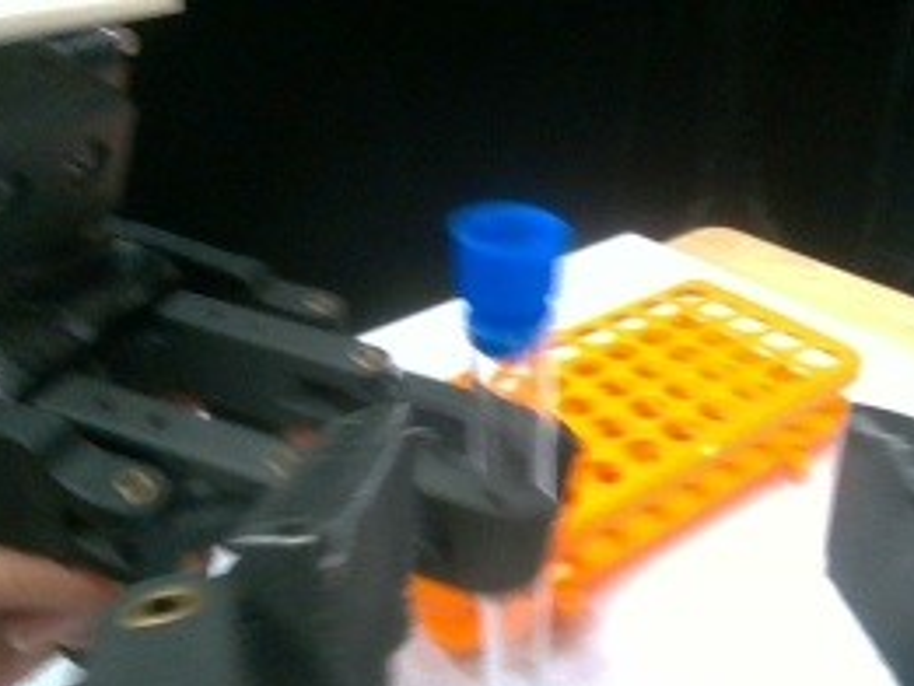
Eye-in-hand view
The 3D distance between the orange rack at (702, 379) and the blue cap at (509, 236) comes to 260 mm.
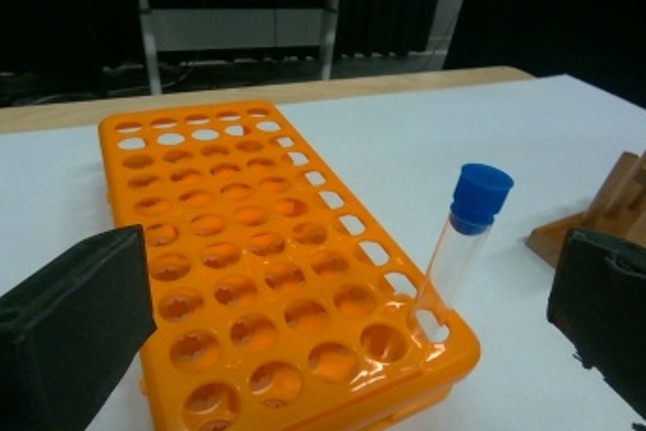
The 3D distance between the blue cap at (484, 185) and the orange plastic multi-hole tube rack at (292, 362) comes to 90 mm.
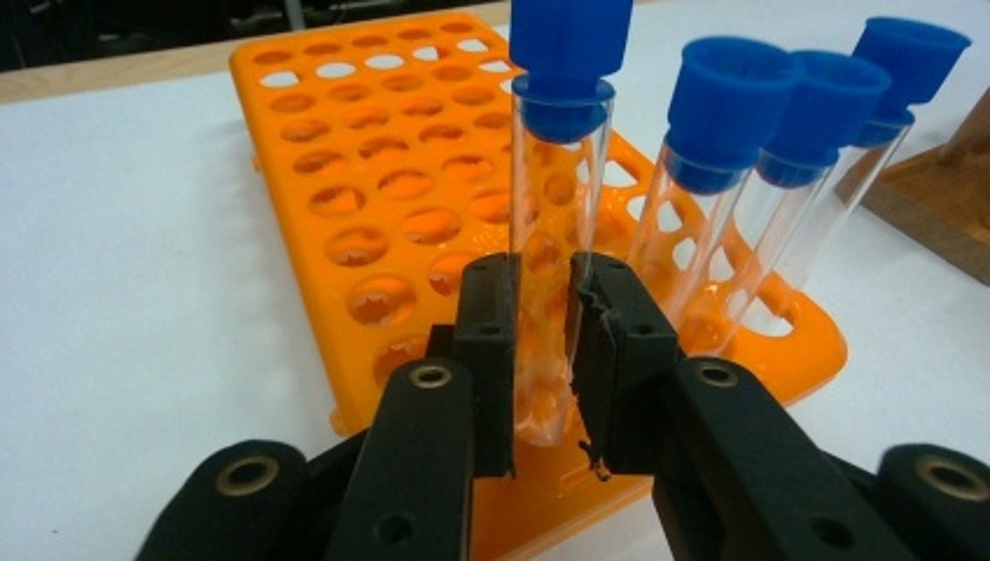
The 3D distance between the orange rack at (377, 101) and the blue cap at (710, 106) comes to 162 mm.
